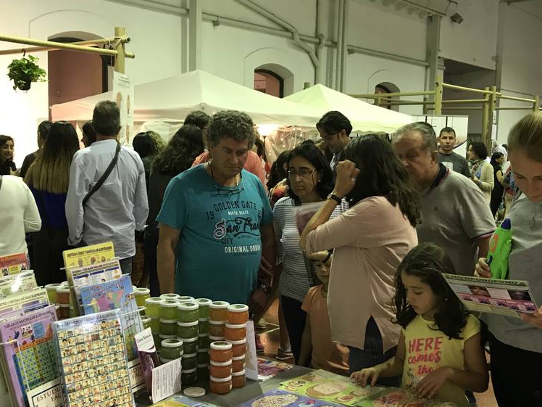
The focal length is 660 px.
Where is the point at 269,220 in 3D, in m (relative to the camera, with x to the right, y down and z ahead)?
(0.00, 0.08, 2.95)

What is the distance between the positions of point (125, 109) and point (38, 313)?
264 centimetres

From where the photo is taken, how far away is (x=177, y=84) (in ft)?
21.7

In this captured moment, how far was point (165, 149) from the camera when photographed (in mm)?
4334

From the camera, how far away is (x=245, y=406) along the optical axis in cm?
186

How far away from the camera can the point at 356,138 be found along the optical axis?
2.38m

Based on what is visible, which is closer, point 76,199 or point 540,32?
point 76,199

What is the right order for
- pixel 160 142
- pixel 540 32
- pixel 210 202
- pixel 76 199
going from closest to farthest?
1. pixel 210 202
2. pixel 76 199
3. pixel 160 142
4. pixel 540 32

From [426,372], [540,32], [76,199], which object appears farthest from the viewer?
[540,32]

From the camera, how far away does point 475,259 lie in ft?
9.48

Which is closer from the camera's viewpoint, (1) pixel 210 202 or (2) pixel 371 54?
(1) pixel 210 202

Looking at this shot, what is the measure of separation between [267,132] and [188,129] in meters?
3.16

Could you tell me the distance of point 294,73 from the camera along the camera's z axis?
1129 cm

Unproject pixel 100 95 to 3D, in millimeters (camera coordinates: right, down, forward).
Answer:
(-1705, -1075, 6696)

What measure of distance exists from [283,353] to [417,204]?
2157 millimetres

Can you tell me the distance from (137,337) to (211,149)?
0.96 metres

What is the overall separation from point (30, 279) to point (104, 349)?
0.99 feet

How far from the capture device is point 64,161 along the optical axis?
4.25 meters

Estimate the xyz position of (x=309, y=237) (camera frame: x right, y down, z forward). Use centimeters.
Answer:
(14, 12, 239)

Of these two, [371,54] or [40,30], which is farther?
[371,54]

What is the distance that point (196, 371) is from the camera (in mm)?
2014

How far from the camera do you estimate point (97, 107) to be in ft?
12.4

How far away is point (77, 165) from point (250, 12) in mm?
7145
